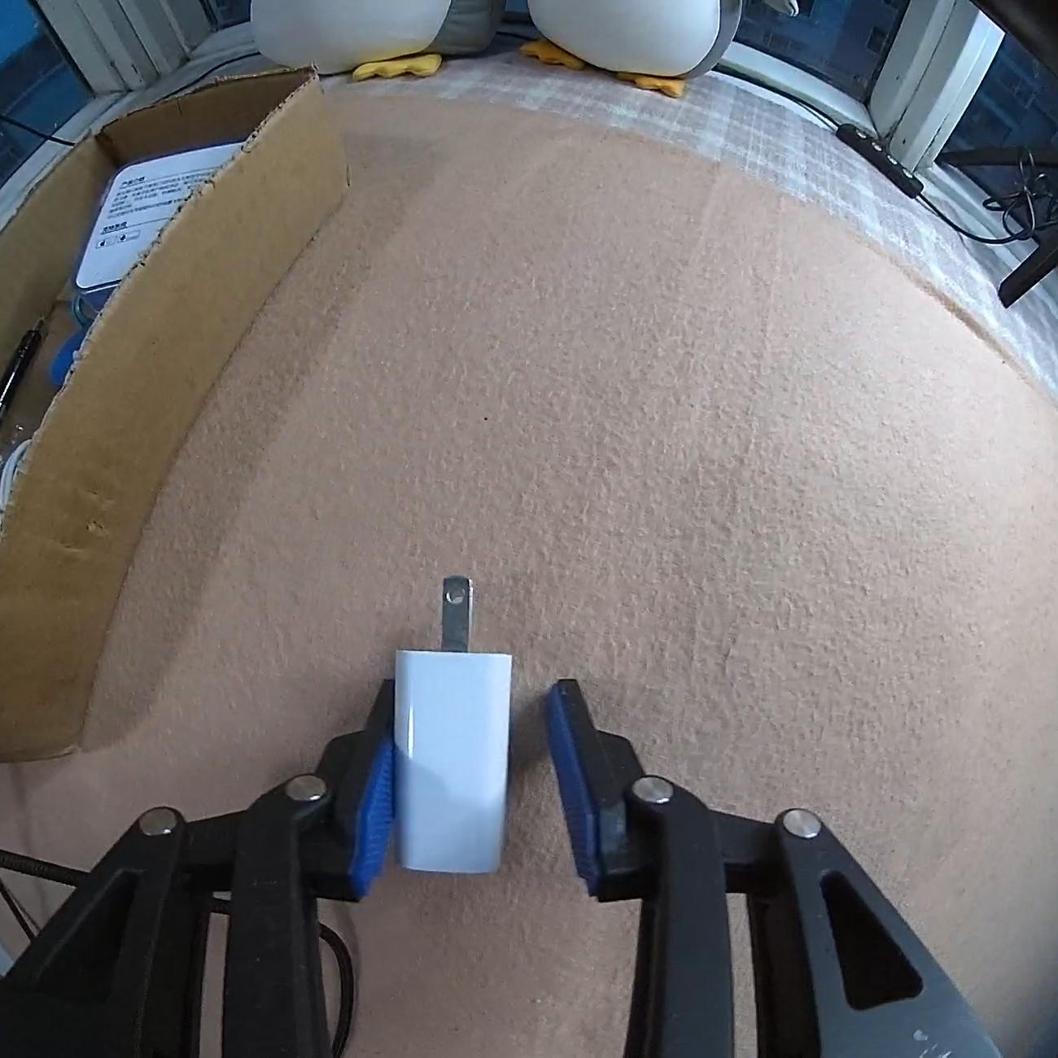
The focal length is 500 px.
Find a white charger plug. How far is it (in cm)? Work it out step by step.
Pixel: (450, 692)
Edges: (395, 722), (509, 726)
Span in the image = √((509 − 395)² + (726 − 722)²) = 114 px
True span ≈ 2.3 cm
Depth = focal length × true span / span in the image = 500 × 2.3 / 114 = 10.1 cm
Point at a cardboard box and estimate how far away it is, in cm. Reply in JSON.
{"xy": [93, 479], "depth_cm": 11.0}
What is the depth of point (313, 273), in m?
0.16
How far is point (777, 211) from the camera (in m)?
0.16
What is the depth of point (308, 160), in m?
0.13
